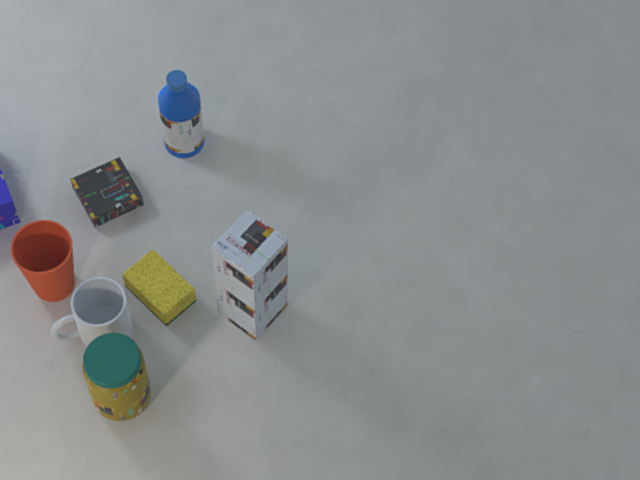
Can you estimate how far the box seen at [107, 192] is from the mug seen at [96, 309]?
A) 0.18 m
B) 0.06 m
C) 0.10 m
A
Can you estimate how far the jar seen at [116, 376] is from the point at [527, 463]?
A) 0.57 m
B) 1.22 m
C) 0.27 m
A
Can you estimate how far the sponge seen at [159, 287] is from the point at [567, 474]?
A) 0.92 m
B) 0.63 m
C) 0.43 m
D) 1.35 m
B
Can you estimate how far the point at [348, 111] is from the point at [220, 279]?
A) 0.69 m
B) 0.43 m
B
